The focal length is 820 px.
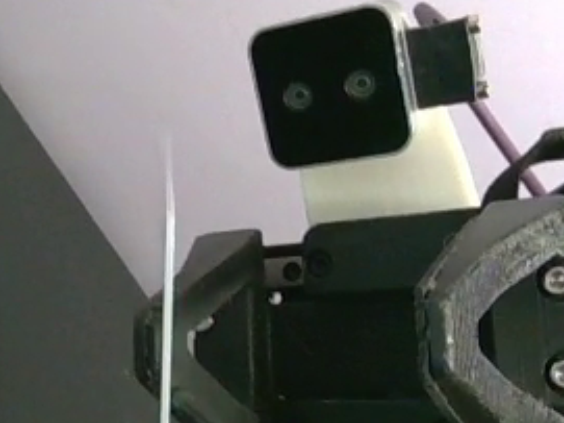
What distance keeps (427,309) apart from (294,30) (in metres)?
0.113

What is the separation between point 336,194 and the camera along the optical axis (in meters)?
0.240

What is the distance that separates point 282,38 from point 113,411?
385 mm

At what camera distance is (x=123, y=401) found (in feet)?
1.876

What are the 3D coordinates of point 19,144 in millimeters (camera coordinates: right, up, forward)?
(-228, 58, 687)

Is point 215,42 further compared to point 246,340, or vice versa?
point 215,42

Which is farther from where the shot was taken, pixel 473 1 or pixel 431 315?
pixel 473 1

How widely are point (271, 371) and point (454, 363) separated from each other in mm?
95

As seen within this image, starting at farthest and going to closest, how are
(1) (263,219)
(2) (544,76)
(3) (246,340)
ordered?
1. (1) (263,219)
2. (2) (544,76)
3. (3) (246,340)

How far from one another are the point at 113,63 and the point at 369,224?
1.952 ft

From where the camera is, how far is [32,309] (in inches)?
21.37

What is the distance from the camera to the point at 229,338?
218mm

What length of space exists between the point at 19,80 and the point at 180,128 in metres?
0.178

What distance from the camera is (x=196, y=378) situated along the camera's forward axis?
0.175m

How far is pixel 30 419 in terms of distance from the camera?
1.531ft

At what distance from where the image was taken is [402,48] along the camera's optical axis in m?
0.228

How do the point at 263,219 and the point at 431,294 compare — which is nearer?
the point at 431,294

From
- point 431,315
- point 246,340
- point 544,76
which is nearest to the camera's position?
point 431,315

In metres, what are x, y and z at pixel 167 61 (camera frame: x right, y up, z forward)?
(-0.108, 0.141, 0.764)

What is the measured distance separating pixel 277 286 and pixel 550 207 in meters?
0.078

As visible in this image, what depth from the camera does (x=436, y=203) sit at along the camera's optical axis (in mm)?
233

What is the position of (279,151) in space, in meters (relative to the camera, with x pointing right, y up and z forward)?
(-0.001, 0.018, 0.242)

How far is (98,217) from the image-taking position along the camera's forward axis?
2.572 feet
